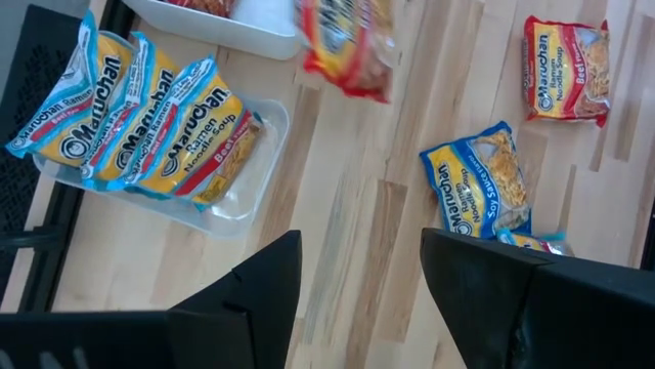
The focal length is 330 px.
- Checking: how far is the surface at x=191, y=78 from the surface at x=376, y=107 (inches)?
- 8.5 in
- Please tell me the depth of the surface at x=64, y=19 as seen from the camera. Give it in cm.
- 60.3 cm
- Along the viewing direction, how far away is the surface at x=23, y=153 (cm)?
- 25.4 cm
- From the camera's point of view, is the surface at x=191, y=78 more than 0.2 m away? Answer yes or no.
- yes
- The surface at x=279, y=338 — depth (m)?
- 0.076 m
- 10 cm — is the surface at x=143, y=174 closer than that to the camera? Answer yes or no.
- no
